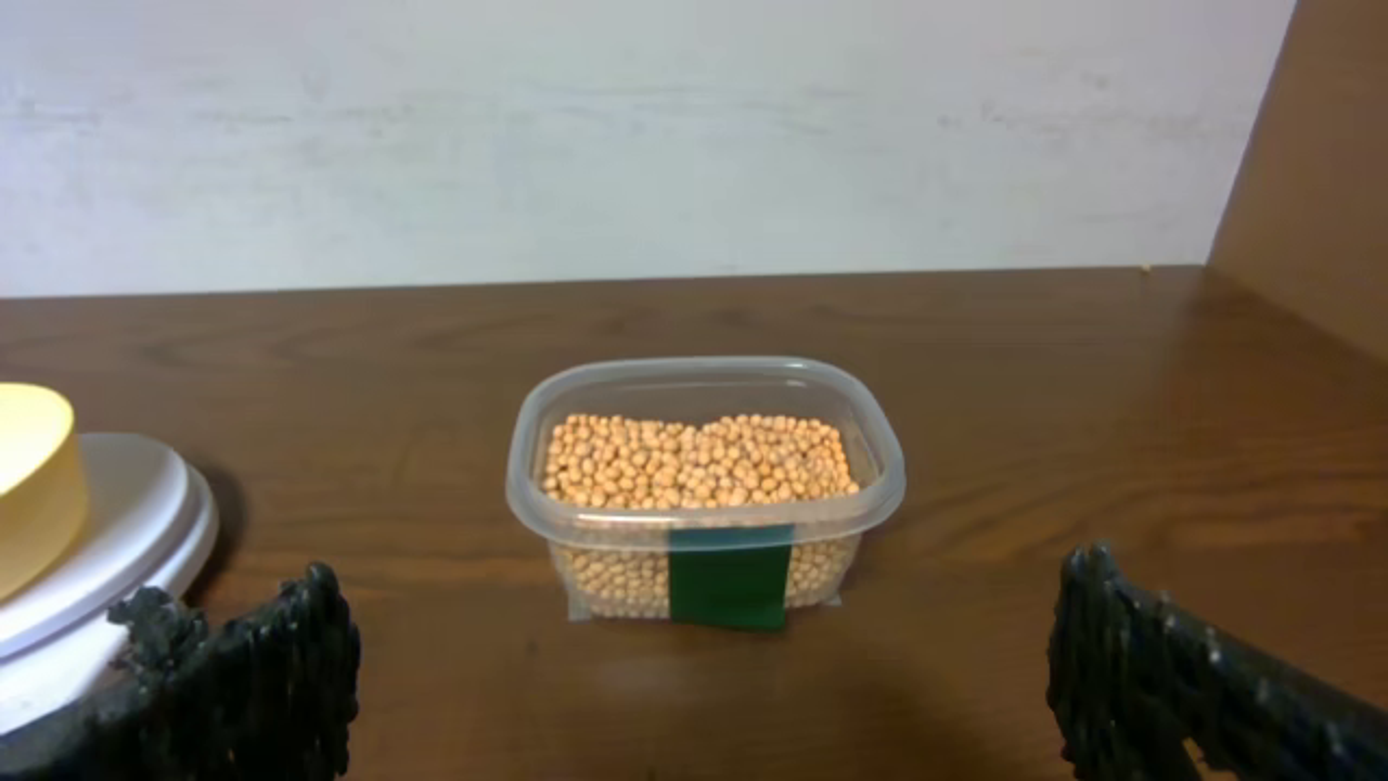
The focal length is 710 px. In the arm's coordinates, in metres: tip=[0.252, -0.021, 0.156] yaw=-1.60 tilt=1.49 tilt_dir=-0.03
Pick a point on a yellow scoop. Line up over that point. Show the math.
Yellow scoop: at (40, 458)
Spot straight below the gripper: below the picture
Error right in the picture ≈ -0.245 m
Error up in the picture ≈ 0.147 m
Picture right, in the arm's axes = (cos(yaw), sin(yaw)) = (cos(-1.60), sin(-1.60)) = (-0.029, -1.000)
Picture up, in the arm's axes = (-sin(yaw), cos(yaw)) = (1.000, -0.029)
Move = error right × picture right + error up × picture up = -0.245 × (-0.029, -1.000) + 0.147 × (1.000, -0.029) = (0.154, 0.241) m
New position = tip + move = (0.252, -0.021) + (0.154, 0.241) = (0.406, 0.220) m
Distance to move = √(0.154² + 0.241²) = 0.286 m
Lined up to begin with (within 0.02 m)? 0.286 ≥ 0.02, so no
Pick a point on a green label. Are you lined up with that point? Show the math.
Green label: at (725, 582)
Spot straight below the gripper: below the picture
Error right in the picture ≈ 0.012 m
Error up in the picture ≈ 0.138 m
Picture right, in the arm's axes = (cos(yaw), sin(yaw)) = (cos(-1.60), sin(-1.60)) = (-0.029, -1.000)
Picture up, in the arm's axes = (-sin(yaw), cos(yaw)) = (1.000, -0.029)
Move = error right × picture right + error up × picture up = 0.012 × (-0.029, -1.000) + 0.138 × (1.000, -0.029) = (0.138, -0.016) m
New position = tip + move = (0.252, -0.021) + (0.138, -0.016) = (0.390, -0.037) m
Distance to move = √(0.138² + (-0.016)²) = 0.139 m
Lined up (within 0.02 m)? 0.139 ≥ 0.02, so no
